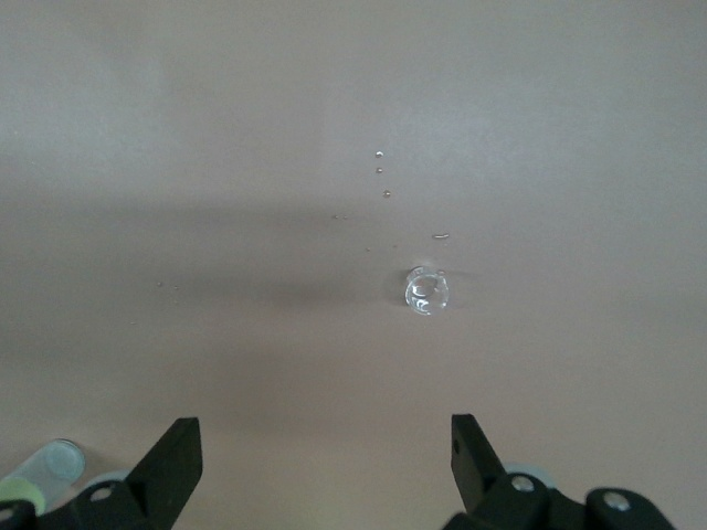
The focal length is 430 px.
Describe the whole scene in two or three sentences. A smooth, pale greyish-beige surface fills most of the view, with a small clear round object and a few droplet-like spots on it. Two black gripper fingers reach in from the bottom edge. A translucent cylindrical object with a pale green part lies at the lower left, partly hidden by a finger.
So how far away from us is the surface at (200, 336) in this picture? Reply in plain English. Maybe 23.8 in.
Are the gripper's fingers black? Yes, they are black.
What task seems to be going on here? The gripper may be about to pick up the small clear object, though the photo alone doesn't make the task certain.
